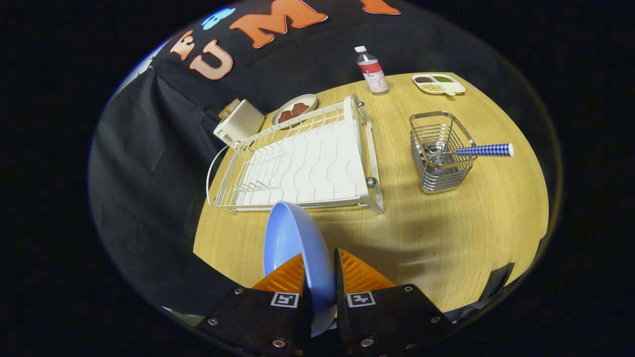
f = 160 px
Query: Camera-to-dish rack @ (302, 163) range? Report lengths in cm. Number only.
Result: 36.8
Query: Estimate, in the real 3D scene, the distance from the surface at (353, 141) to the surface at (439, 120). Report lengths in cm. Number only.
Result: 25.1
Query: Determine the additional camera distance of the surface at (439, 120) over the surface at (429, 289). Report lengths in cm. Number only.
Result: 11.8
